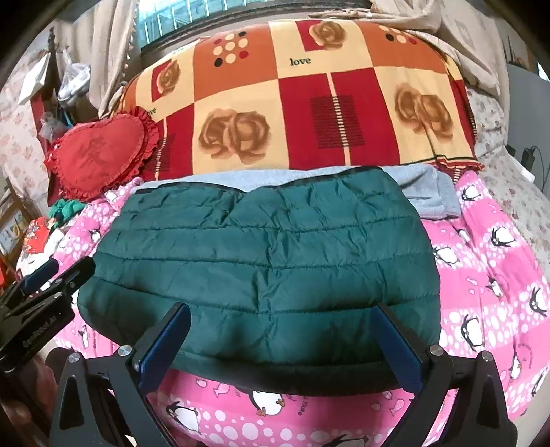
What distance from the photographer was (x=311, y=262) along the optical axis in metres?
0.191

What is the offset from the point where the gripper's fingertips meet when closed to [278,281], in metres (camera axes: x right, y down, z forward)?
(0.000, -0.004, 0.052)

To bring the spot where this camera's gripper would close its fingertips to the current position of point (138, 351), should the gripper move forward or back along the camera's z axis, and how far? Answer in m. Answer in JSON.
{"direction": "back", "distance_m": 0.066}

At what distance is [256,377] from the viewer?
0.471ft

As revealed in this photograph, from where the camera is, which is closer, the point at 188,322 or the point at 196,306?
the point at 188,322

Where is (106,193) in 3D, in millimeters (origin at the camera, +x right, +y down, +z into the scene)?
(-528, -154, 485)

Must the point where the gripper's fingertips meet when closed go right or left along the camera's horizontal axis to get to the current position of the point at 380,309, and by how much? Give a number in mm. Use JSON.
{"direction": "right", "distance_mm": 52}

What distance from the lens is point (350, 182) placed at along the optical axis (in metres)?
0.255

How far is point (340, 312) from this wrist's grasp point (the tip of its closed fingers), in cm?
6.0

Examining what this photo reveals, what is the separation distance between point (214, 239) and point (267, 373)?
134mm

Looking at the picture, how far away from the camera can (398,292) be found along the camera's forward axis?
15.8cm

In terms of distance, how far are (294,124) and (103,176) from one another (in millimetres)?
604

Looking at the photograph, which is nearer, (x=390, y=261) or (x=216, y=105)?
(x=390, y=261)

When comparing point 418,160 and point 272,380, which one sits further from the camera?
point 418,160

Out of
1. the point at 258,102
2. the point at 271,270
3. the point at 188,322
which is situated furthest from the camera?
the point at 258,102

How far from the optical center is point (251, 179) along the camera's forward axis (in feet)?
1.529

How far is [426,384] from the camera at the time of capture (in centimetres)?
4.6

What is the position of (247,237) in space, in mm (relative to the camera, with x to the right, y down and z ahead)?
(-28, -6, 205)

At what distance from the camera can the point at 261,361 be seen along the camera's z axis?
14.5 cm

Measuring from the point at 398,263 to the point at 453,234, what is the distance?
269 millimetres

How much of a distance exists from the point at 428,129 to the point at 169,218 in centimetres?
59.9

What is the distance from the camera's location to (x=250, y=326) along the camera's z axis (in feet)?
0.519

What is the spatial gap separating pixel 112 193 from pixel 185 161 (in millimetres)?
259

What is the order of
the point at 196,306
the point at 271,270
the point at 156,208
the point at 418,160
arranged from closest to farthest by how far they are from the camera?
the point at 196,306, the point at 271,270, the point at 156,208, the point at 418,160

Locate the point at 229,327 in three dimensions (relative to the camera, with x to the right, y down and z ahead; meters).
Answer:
(-0.038, 0.067, 0.157)

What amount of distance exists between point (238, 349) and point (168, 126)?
697 mm

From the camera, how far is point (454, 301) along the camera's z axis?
20.5cm
